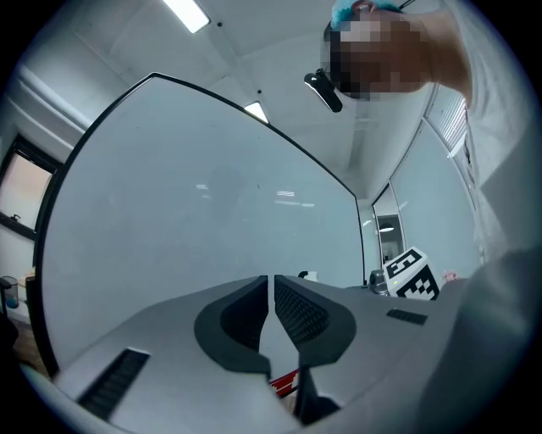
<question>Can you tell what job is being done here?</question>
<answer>No clear task is visible, though the gripper seems to be held near a person wearing a head-mounted device.</answer>
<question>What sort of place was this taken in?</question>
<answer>It looks like an indoor room, such as a lab or office, with pale walls and ceiling lights.</answer>
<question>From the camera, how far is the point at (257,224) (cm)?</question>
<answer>28.3 centimeters</answer>
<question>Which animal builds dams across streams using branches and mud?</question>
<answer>The beaver</answer>
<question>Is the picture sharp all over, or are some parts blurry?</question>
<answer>Some parts are blurry</answer>
